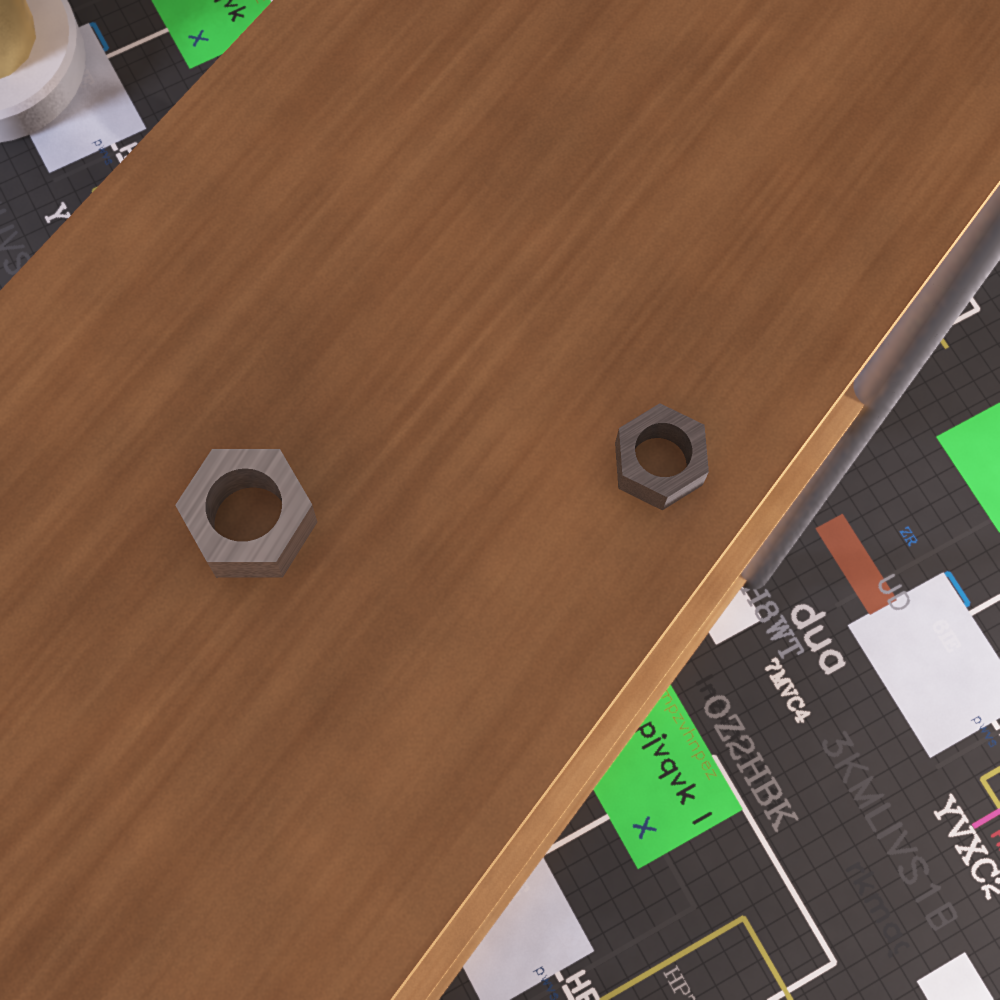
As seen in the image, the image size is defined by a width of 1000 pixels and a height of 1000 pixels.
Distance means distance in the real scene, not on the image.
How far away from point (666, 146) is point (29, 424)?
165 millimetres

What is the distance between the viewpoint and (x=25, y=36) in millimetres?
1057

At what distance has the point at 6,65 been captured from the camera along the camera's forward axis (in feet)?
3.46

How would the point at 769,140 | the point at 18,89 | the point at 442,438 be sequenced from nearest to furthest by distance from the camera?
the point at 442,438 < the point at 769,140 < the point at 18,89

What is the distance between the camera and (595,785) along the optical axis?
3.136ft

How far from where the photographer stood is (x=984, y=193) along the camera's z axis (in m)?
0.39

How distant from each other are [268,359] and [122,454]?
0.131 feet

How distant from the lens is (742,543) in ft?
2.24

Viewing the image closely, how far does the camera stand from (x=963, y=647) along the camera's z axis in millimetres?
1000

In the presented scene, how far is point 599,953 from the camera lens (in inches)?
37.06

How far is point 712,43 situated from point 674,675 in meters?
0.62

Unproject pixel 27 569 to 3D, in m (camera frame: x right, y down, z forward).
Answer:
(-0.105, 0.015, 0.359)

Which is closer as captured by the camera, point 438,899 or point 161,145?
point 438,899

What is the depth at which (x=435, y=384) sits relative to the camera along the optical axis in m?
0.37

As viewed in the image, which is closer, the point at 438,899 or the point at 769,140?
the point at 438,899

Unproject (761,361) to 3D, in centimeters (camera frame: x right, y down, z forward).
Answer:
(6.1, -3.2, 37.8)

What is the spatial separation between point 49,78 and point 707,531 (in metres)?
0.83
